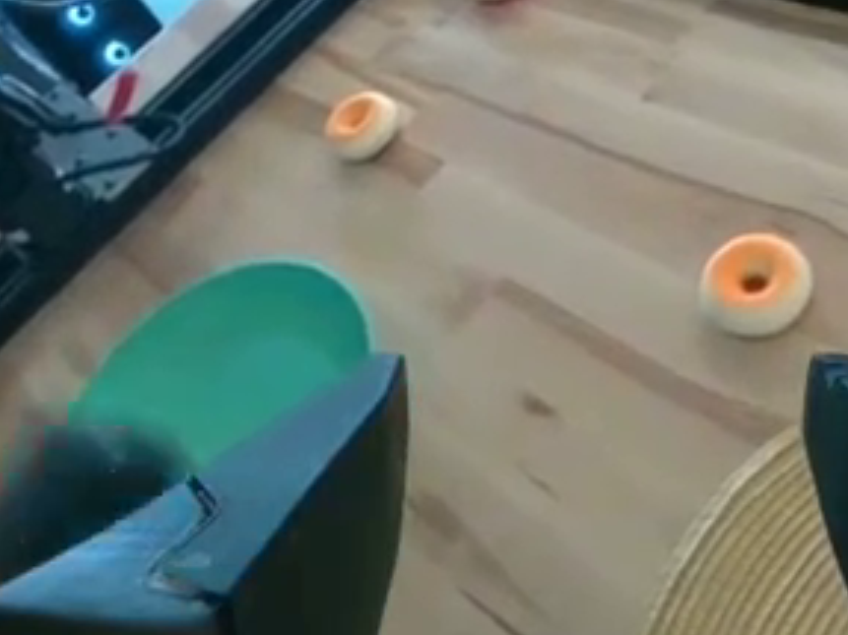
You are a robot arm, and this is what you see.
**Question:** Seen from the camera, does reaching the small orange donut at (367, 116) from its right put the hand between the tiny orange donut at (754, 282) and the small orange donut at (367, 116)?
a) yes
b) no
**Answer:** a)

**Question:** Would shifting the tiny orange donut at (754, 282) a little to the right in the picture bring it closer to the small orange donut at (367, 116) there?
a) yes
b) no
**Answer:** b)

